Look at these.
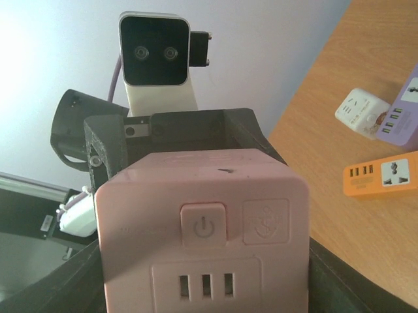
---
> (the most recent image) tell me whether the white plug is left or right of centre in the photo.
right
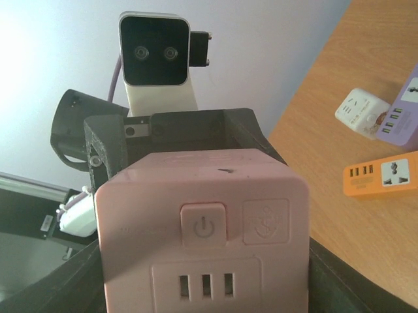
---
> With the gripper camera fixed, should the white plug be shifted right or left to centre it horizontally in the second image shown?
left
